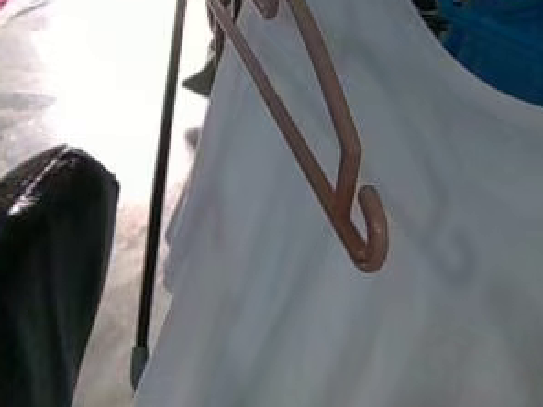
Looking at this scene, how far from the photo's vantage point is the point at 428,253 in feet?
1.307

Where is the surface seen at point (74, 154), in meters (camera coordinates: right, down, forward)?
(-0.026, -0.006, 0.099)

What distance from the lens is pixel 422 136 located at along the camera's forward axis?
38.5 cm

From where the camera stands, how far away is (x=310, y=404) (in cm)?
47.4

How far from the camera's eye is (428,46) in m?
0.373

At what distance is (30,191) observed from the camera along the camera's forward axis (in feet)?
0.279

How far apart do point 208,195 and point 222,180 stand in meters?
0.018

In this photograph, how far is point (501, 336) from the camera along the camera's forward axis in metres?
0.380

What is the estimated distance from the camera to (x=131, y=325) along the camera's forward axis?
1.075 meters

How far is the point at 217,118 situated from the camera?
47.0 centimetres

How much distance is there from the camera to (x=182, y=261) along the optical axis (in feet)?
1.680

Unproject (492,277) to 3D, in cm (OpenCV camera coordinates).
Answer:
(11.2, 3.7, 37.6)

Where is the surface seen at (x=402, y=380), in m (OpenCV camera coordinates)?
(0.075, 0.101, 0.429)
